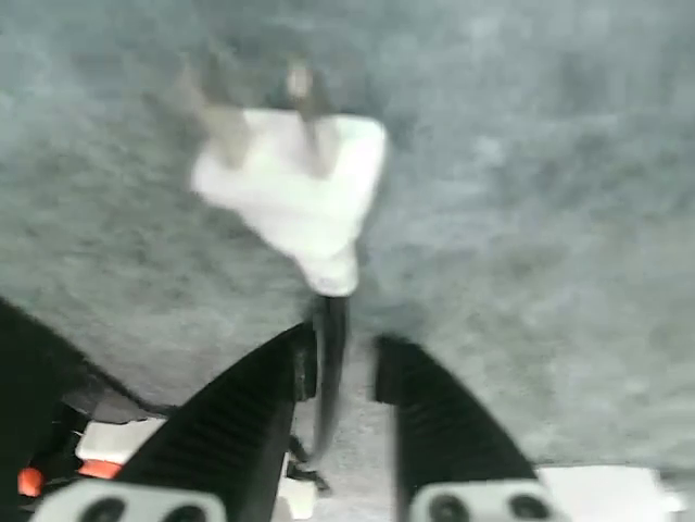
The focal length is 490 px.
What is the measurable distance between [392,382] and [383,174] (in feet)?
0.167

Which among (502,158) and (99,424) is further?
(99,424)

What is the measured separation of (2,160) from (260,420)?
2.59 inches

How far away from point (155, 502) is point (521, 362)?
0.262 feet

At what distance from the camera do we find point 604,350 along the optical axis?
0.338ft

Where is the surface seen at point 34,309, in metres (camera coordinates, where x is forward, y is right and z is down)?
(0.135, -0.089, 0.013)

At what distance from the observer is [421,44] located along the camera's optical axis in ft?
0.188

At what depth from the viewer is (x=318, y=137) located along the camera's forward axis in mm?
64

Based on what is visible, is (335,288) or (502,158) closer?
(502,158)

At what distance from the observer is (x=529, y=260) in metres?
0.084

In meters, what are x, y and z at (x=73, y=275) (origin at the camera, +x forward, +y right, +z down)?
(0.116, -0.067, 0.003)

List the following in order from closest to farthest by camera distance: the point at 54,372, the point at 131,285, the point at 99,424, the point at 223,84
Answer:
the point at 223,84
the point at 131,285
the point at 54,372
the point at 99,424

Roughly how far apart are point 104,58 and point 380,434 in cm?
14.3

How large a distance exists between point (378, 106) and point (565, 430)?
0.376 ft

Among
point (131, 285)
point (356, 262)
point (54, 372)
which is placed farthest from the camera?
point (54, 372)

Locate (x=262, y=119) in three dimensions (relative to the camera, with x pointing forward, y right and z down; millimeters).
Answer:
(67, -13, -19)

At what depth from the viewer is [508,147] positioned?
0.218 ft

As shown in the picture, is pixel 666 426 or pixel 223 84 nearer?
pixel 223 84

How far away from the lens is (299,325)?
11.5 cm

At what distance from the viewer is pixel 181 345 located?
138 millimetres

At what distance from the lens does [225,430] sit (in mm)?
92

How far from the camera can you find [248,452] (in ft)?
0.288

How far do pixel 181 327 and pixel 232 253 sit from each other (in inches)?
1.66
